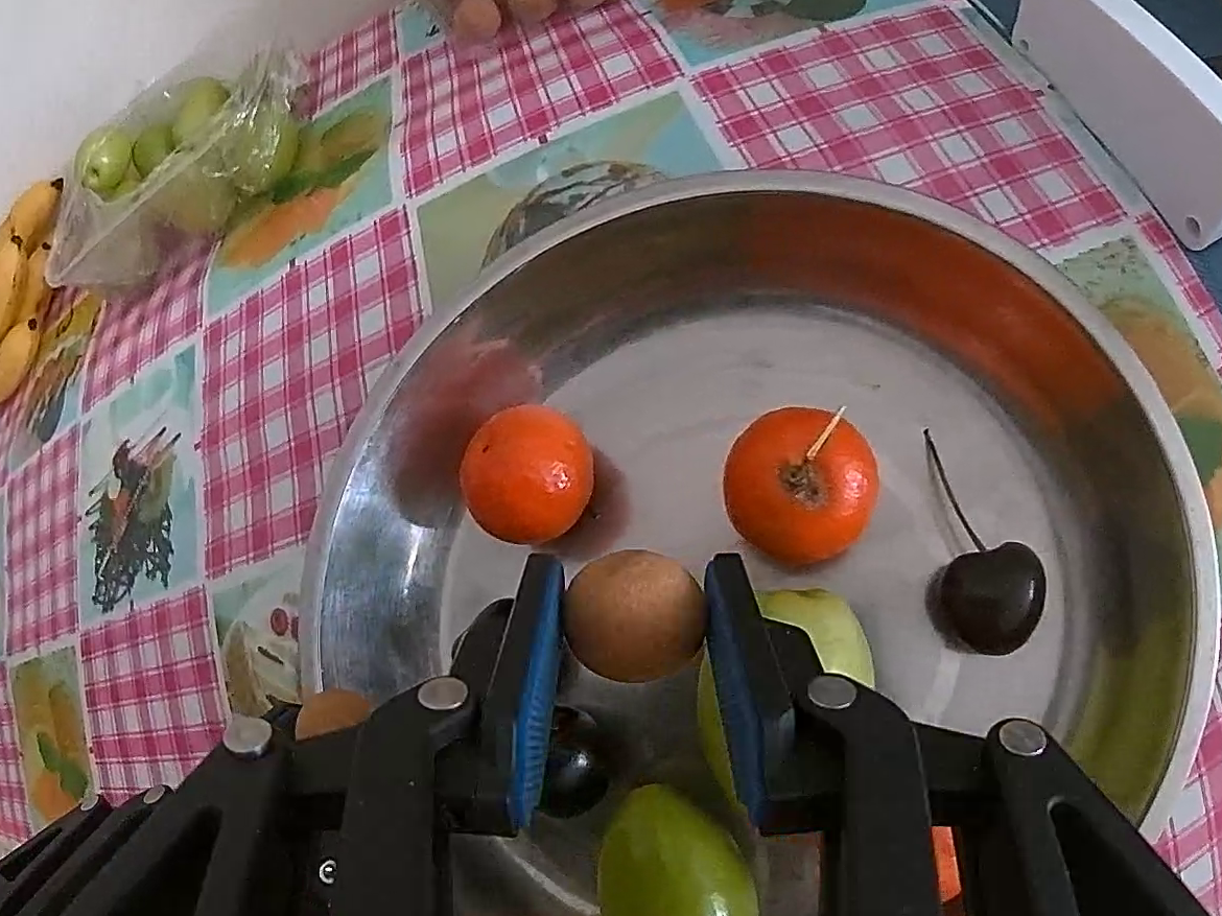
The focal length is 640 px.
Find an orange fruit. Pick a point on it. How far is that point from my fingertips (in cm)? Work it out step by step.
Where the fingertips would meet: at (631, 584), depth ≈ 12.9 cm
Orange fruit: at (527, 466), depth ≈ 15.7 cm
Forward = object depth - fingertip depth = 15.7 - 12.9 = 2.8 cm
Right of the fingertips ≈ -2.5 cm
Down from the fingertips ≈ -2.2 cm
Distance = √(forward² + right² + down²) = √(2.8² + (-2.5)² + (-2.2)²) = 4.4 cm
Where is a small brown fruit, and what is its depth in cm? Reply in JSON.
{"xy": [632, 612], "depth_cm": 10.9}
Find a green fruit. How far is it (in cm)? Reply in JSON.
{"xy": [673, 881], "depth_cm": 11.0}
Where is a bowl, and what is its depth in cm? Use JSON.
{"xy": [679, 310], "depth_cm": 18.7}
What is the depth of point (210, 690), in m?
0.193
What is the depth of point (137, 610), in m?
0.215
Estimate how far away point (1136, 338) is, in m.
0.151
